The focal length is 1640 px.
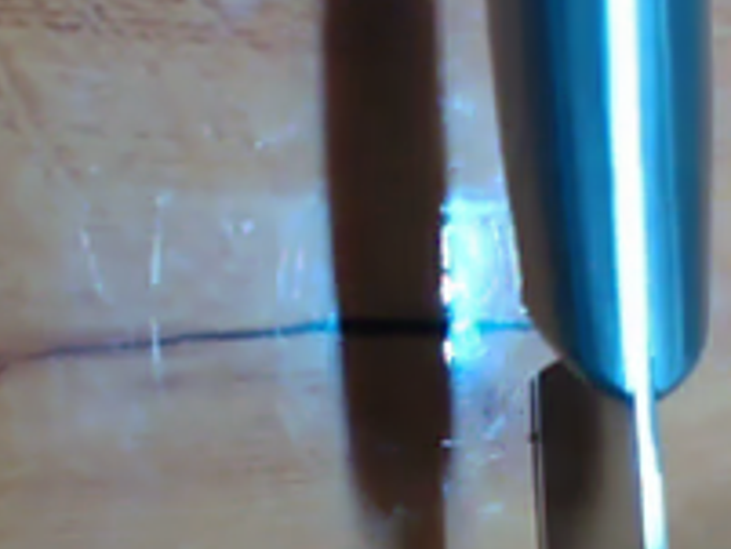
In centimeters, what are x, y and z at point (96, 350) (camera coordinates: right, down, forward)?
(-5.2, 1.5, 31.3)

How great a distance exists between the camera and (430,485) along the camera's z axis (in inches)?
12.31

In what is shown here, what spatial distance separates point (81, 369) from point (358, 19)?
0.086 meters

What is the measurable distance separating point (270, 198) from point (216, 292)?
21mm

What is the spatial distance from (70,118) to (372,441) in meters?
0.085

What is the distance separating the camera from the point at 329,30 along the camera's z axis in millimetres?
324

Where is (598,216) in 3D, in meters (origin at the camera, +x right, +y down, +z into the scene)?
(0.023, -0.006, 0.163)

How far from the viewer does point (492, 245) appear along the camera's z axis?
320mm

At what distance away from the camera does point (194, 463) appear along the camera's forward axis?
31.1 centimetres

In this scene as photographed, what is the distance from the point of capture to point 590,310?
165 millimetres

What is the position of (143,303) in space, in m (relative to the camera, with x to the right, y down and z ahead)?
(-0.043, 0.006, 0.315)

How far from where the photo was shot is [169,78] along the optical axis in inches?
12.66

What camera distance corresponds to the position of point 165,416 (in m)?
0.312

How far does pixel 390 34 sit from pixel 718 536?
11.5cm

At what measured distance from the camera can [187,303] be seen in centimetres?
31.5

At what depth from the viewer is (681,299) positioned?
16.5 cm

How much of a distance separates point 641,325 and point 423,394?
0.153 meters

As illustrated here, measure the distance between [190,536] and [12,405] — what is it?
0.042 metres
